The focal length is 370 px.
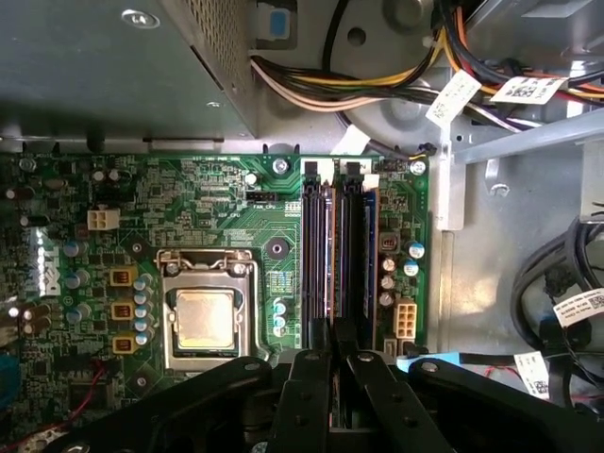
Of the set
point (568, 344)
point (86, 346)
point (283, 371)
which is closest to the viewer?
point (283, 371)

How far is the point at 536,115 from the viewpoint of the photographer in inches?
7.90

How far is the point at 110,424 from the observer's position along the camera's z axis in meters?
0.079

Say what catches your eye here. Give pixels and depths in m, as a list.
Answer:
- power supply box (123, 67): 0.091 m
- green motherboard (209, 203): 0.197 m
- blue-edged stick (367, 255): 0.183 m
- silver processor socket (207, 315): 0.198 m

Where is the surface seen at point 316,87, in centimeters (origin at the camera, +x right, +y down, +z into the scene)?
(0.7, -7.2, 18.8)

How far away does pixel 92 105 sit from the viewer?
130mm

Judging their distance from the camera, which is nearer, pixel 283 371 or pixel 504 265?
pixel 283 371

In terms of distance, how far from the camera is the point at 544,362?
19.4cm

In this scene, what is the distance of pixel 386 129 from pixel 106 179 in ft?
0.500

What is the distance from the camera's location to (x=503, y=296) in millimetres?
221

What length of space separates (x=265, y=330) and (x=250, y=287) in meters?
0.026

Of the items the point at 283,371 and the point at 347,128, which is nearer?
the point at 283,371

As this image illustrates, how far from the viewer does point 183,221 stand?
19.8 centimetres

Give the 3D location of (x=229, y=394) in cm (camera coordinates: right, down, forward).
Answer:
(-1.9, 4.3, 9.6)

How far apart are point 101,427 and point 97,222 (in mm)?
133

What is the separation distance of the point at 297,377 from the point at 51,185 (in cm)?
17.3

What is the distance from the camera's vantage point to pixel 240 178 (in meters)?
0.196

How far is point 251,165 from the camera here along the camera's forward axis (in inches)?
7.72
